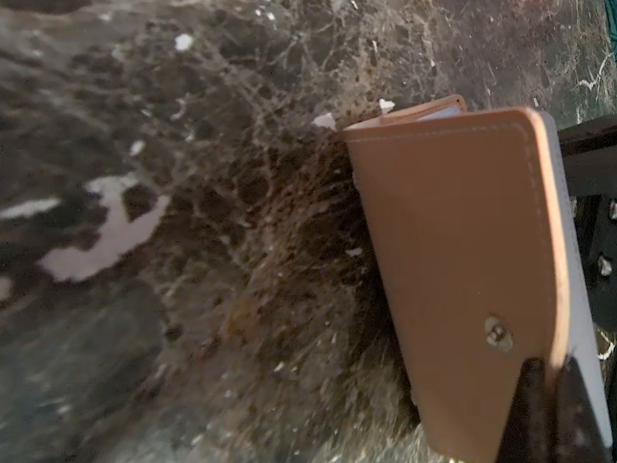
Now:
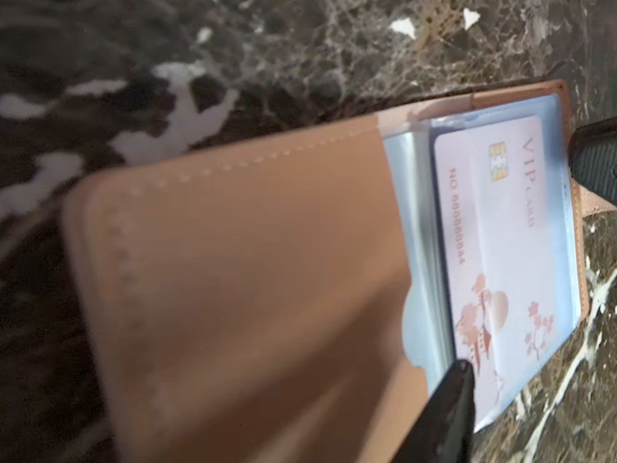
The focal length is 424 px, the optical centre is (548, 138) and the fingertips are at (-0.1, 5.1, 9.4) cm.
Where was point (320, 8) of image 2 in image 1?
[248, 112]
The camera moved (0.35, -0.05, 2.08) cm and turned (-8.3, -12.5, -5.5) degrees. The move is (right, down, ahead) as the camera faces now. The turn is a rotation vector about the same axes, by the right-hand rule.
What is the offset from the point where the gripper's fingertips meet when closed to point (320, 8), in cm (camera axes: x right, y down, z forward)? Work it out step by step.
Same point in image 1: (248, 112)
Lens distortion: small
With the camera's turn undone = (248, 112) rotated by (8.3, 12.5, 5.5) degrees = (371, 34)
Parallax in x = 371 − 320 = 51 px
Pixels from centre = 371 − 548 = -177 px
Depth = (focal length × move right − pixels from centre × move ahead) / parallax = (424 × 0.35 − (-177) × 2.08) / 51 = (148.4 − (-368.16)) / 51 = 516.56 / 51 = 10.1 cm
Right of the camera ≈ -5.4 cm
Down from the camera ≈ -2.9 cm
Offset = (right, down, depth) − fingertips = (-5.4, -2.9, 10.1) − (-0.1, 5.1, 9.4) = (-5.3, -8.0, 0.7) cm
Would the fingertips close on that exact spot? no
